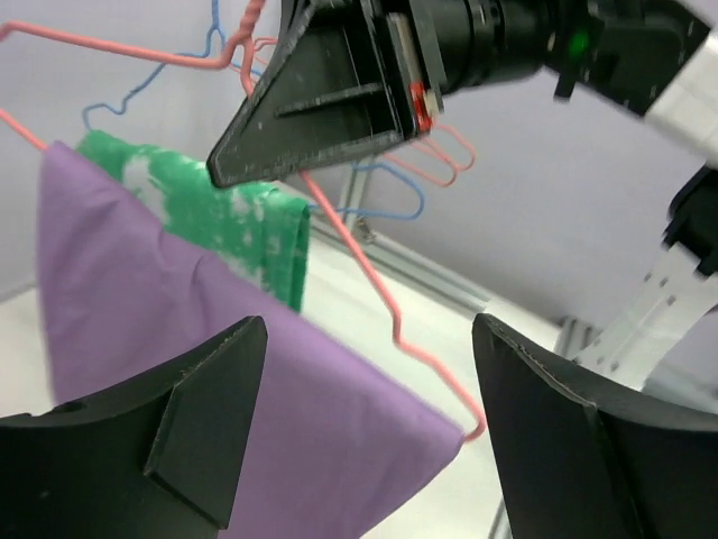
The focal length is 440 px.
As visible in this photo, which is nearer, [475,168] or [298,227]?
[298,227]

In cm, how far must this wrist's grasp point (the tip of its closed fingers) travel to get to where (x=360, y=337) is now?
56.6

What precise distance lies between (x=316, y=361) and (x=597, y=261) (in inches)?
27.55

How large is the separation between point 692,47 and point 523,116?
519 millimetres

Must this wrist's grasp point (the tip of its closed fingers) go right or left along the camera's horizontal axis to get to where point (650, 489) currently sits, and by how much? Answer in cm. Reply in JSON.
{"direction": "right", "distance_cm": 3.6}

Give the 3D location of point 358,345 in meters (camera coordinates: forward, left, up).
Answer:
(0.695, 0.010, -0.119)

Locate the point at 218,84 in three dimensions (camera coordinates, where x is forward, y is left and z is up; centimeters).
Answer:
(79.9, 26.9, 34.0)

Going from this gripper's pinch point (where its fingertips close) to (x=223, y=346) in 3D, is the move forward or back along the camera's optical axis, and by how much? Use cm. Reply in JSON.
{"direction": "back", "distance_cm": 3.7}

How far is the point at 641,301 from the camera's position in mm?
460

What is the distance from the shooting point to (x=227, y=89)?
0.823m

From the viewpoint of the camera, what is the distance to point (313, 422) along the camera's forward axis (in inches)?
10.35

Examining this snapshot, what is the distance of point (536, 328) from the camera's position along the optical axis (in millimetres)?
827

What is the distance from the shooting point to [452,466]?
22.35 inches

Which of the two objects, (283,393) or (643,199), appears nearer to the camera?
(283,393)

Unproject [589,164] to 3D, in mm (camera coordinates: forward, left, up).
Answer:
(721, -373, 175)

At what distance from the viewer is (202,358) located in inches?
4.06

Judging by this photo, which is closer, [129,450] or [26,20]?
[129,450]

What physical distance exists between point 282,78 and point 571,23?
168mm

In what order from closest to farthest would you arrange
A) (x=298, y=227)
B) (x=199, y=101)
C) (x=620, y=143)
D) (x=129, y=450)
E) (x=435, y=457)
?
(x=129, y=450)
(x=435, y=457)
(x=298, y=227)
(x=620, y=143)
(x=199, y=101)

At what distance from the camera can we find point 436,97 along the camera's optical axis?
19.2 centimetres

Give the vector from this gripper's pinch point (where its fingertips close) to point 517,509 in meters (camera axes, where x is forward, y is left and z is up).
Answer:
(-0.044, -0.036, -0.038)

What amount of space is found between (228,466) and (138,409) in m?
0.048

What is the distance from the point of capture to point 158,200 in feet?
1.515

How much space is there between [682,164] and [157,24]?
81.6 cm

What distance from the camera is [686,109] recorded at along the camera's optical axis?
271 mm

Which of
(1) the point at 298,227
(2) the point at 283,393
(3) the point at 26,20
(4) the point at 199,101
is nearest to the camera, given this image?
(2) the point at 283,393

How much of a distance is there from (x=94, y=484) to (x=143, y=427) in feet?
0.039
